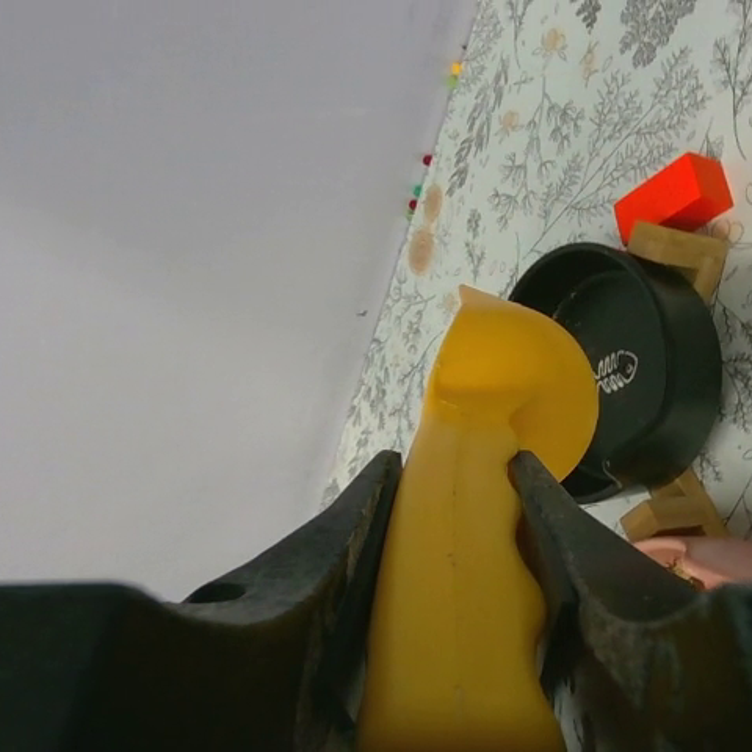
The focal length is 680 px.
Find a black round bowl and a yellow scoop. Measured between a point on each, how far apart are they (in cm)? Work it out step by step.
Black round bowl: at (625, 304), depth ≈ 34.0 cm
Yellow scoop: at (455, 697), depth ≈ 7.5 cm
Difference across the image ≈ 11.3 cm
Depth difference = 34.0 − 7.5 = 26.5 cm
Distance = √(difference across the image² + depth difference²) = √(11.3² + 26.5²) = 28.8 cm
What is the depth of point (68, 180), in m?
0.471
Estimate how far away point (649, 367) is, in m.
0.325
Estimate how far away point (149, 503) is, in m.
0.659
